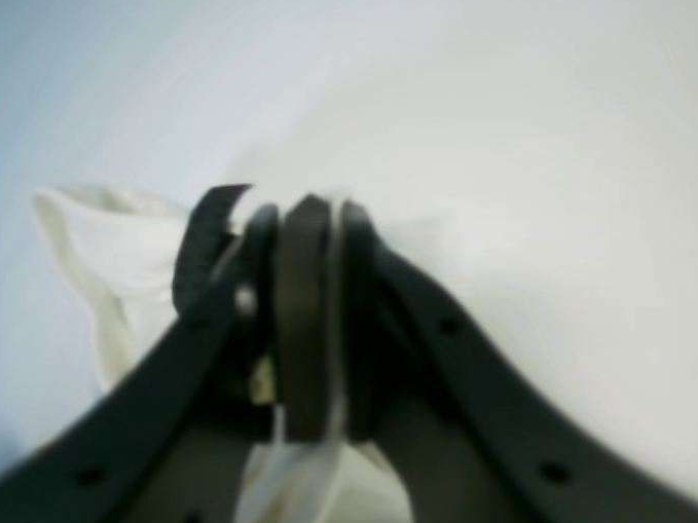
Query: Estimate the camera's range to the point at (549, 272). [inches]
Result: approximately 8.0 inches
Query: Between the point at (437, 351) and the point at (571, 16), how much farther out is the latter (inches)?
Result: approximately 6.3 inches
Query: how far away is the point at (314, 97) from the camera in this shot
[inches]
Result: approximately 11.5 inches
